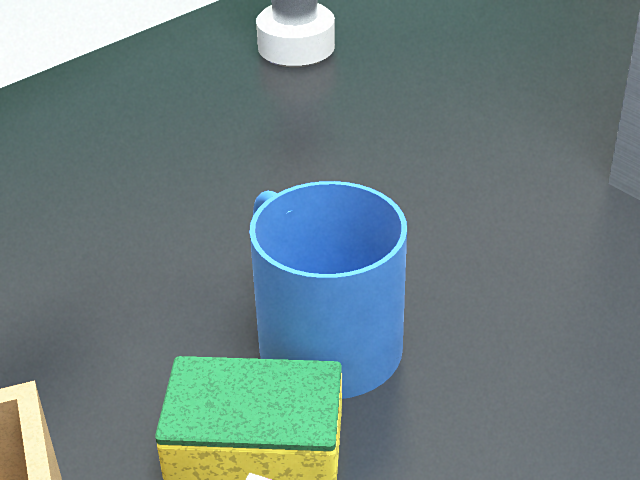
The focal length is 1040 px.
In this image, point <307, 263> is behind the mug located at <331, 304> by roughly 90 millimetres.
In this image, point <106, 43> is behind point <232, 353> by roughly 1760 millimetres.
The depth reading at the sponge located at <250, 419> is 549 millimetres.
